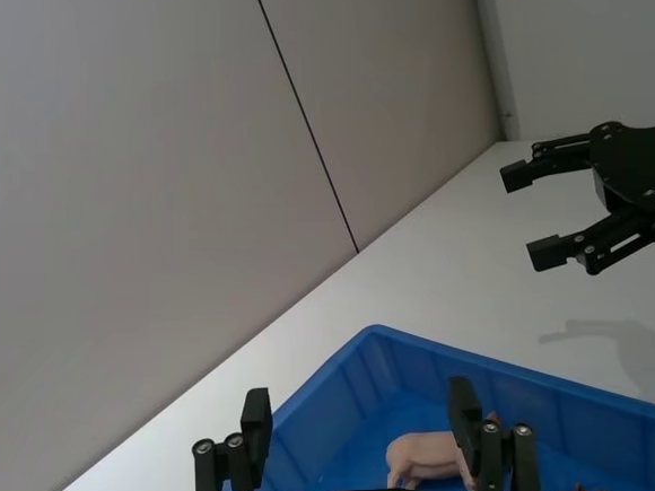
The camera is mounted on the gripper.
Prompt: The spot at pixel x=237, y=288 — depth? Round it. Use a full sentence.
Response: The scene depth at the spot at pixel x=237, y=288 is 0.56 m.

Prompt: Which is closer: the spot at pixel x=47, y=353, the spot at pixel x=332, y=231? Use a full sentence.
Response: From the camera's viewpoint, the closer of the spot at pixel x=47, y=353 and the spot at pixel x=332, y=231 is the spot at pixel x=47, y=353.

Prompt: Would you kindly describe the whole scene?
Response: A blue plastic bin holding a pink toy pig sits on a white surface beside a pale wall or panel. Black gripper fingers reach in from the bottom edge, and another black two-fingered gripper extends from the right, casting a soft shadow on the surface.

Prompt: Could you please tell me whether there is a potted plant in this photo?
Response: No, there is no potted plant in view.

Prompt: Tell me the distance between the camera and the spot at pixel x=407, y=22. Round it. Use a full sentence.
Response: The z-distance from the camera to the spot at pixel x=407, y=22 is 0.69 m.

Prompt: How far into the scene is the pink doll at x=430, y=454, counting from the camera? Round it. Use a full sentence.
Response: The range from the camera to the pink doll at x=430, y=454 is 0.31 m.

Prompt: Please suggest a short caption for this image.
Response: Robot grippers near a toy pig in a bin

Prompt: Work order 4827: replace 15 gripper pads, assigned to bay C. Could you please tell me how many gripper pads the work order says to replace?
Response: The work order says to replace 15 gripper pads.

